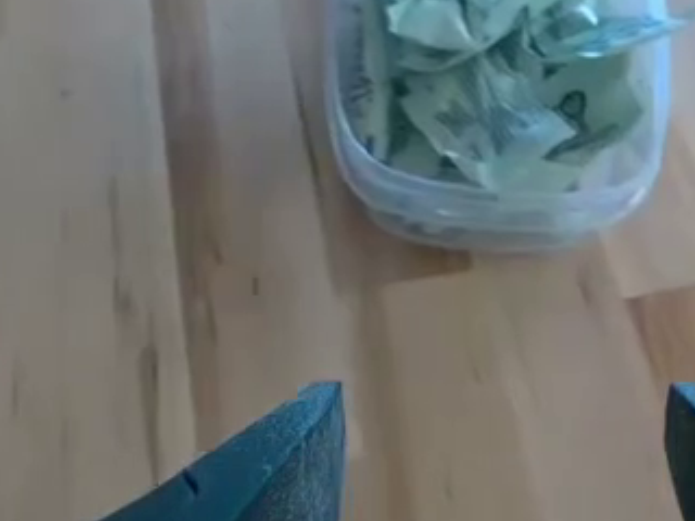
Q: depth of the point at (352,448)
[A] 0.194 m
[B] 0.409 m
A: [A]
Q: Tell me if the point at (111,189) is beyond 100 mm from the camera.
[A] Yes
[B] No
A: [A]
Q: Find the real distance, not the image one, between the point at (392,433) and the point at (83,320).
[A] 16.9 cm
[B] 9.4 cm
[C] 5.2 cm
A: [B]
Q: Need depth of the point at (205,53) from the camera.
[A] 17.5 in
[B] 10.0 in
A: [B]
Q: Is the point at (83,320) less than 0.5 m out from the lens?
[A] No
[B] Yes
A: [B]
